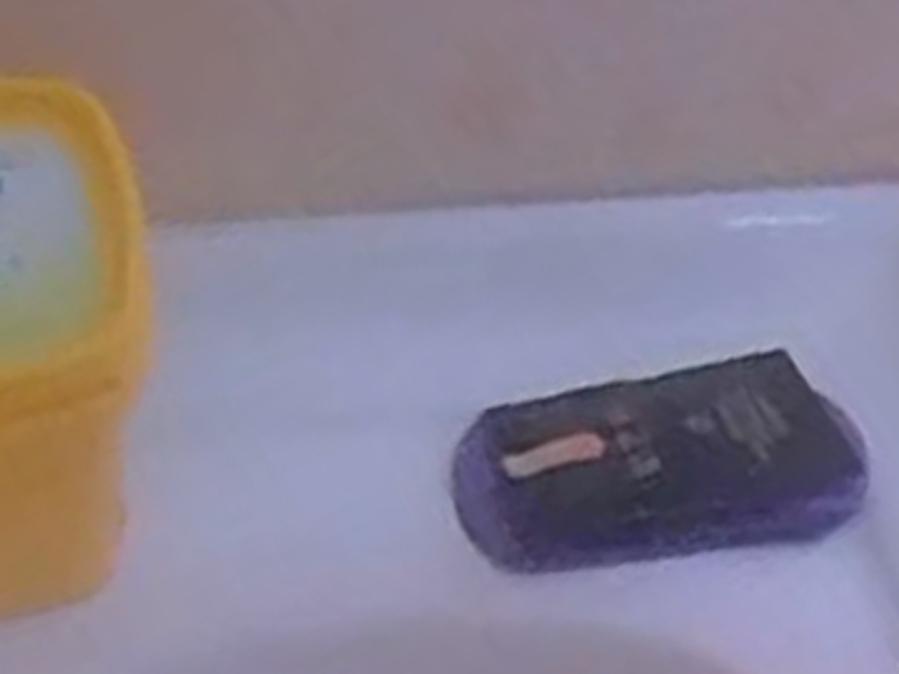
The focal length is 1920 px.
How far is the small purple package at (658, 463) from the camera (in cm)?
60.5
